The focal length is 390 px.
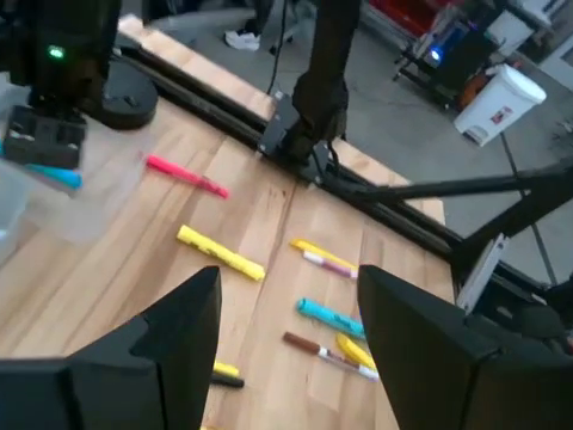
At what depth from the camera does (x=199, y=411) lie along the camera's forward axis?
8.3 cm

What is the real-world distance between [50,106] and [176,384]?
32.6cm

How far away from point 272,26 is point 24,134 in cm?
324.3

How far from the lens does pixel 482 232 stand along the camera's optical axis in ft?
2.27

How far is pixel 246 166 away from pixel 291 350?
11.87 inches

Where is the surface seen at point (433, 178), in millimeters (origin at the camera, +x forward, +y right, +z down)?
(2945, 1082, -269)

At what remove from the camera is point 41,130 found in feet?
0.93

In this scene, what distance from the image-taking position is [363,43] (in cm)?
407.3

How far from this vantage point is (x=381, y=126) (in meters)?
3.07

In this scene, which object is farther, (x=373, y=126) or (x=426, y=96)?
(x=426, y=96)

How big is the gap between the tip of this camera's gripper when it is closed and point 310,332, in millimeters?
403

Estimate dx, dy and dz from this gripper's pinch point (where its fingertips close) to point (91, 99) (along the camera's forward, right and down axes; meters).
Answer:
(0.221, -0.175, -0.123)

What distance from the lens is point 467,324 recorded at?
73 millimetres

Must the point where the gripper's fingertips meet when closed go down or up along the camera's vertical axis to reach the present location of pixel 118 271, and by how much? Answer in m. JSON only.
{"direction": "down", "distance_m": 0.042}

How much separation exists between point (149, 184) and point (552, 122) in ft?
20.23

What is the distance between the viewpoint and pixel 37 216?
1.321 ft

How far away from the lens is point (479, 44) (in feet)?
12.00

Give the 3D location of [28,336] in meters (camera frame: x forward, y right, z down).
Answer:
(0.333, -0.236, 0.111)

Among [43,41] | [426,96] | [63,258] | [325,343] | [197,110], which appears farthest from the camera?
[426,96]

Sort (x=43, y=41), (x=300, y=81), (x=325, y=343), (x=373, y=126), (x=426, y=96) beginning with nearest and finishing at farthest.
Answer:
(x=43, y=41) < (x=325, y=343) < (x=300, y=81) < (x=373, y=126) < (x=426, y=96)

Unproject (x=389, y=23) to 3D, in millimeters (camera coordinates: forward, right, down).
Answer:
(4150, 1074, -2014)

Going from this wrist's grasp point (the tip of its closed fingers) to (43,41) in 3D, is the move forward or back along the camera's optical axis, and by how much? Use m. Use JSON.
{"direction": "forward", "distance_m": 0.163}

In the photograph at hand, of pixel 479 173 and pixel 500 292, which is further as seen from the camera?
pixel 479 173

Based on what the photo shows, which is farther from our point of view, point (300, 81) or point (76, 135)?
point (300, 81)

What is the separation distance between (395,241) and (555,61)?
5.74 m

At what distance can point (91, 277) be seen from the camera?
394 millimetres

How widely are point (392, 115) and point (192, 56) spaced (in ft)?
9.25
